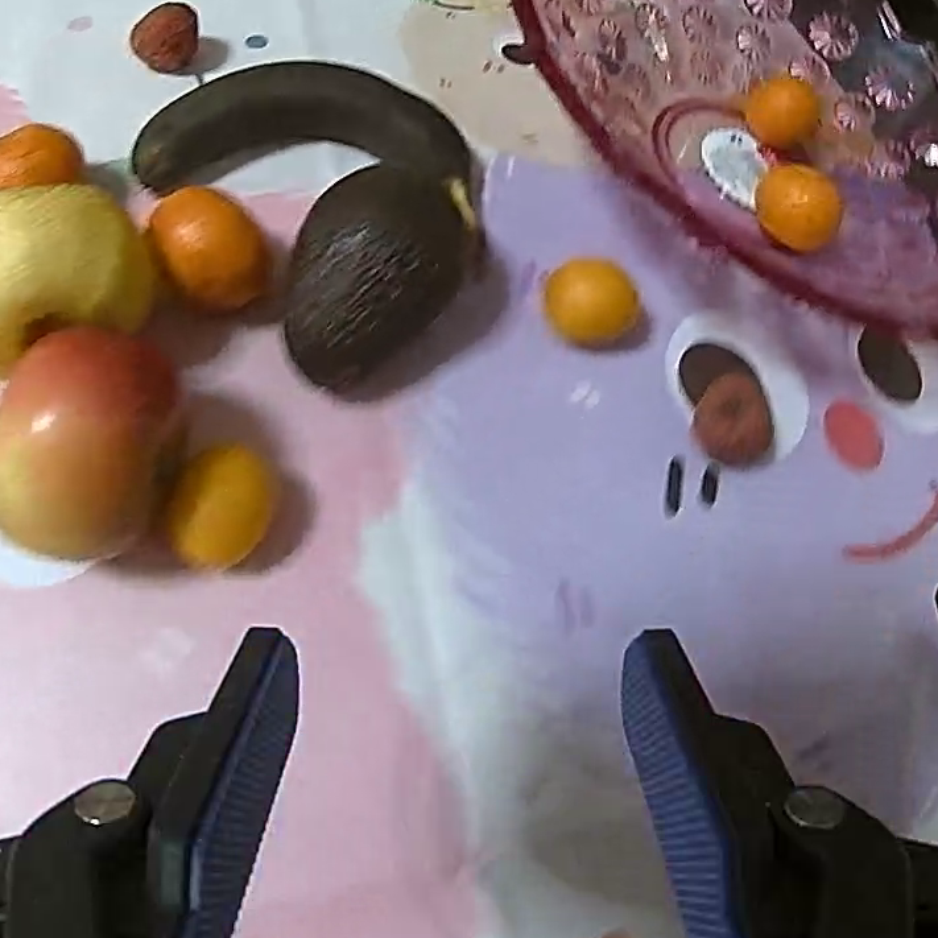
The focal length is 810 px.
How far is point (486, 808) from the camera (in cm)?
22.8
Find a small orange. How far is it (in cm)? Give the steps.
Pixel: (207, 244)
Opposite edges: (166, 277), (252, 220)
Size in the image = sqrt((252 - 166)^2 + (277 - 220)^2) = 103 px
Real size: about 3.3 cm
Distance = focal length * real size / size in the image = 810 * 3.3 / 103 = 26.0 cm
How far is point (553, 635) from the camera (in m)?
0.254
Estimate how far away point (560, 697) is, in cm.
24.6
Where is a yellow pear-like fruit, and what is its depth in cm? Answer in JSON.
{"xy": [25, 263], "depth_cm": 20.0}
